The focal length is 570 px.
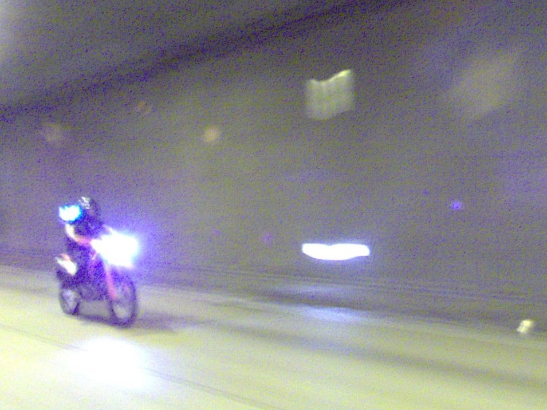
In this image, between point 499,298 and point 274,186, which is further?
point 274,186

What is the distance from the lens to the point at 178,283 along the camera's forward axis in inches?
487

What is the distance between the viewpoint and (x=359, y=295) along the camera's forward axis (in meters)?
9.52

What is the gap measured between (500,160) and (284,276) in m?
4.84

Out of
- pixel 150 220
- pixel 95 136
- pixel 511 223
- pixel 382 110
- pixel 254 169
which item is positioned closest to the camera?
pixel 511 223

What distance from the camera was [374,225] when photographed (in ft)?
31.6

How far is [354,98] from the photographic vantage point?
9938mm

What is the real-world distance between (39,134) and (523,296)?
1615 centimetres

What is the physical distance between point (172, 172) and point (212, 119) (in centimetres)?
190

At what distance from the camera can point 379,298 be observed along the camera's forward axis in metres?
9.25

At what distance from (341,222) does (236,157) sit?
310 cm

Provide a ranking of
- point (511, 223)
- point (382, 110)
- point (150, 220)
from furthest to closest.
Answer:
1. point (150, 220)
2. point (382, 110)
3. point (511, 223)

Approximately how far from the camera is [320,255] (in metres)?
10.6

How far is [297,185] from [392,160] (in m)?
2.15

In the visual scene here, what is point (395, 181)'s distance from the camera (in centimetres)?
936

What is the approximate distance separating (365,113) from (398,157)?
38.1 inches

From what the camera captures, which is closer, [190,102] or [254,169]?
[254,169]

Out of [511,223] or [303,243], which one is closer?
[511,223]

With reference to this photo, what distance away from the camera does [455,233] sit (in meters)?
8.65

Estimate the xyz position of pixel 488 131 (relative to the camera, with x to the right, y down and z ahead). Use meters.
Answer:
(3.17, -1.04, 8.16)

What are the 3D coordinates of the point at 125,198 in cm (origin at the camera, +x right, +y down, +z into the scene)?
(-388, -16, 1544)

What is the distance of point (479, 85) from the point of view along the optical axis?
830cm

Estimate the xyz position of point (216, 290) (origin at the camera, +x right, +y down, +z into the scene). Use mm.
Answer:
(-1101, 1620, 11281)
